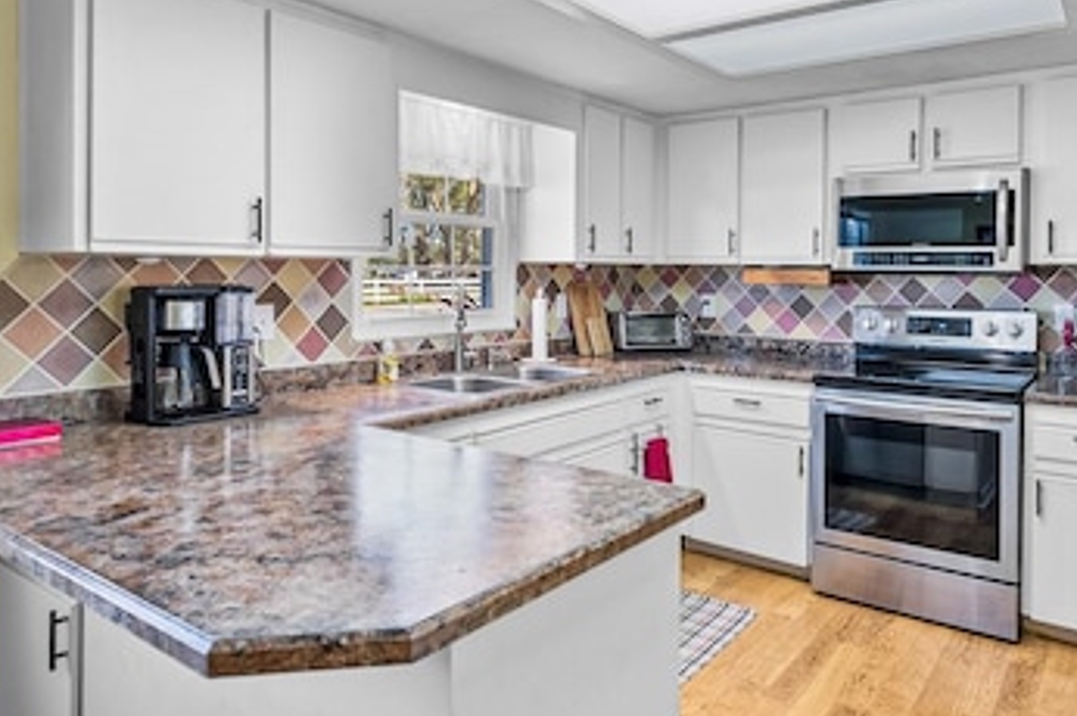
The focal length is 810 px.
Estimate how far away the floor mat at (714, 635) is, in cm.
294.7
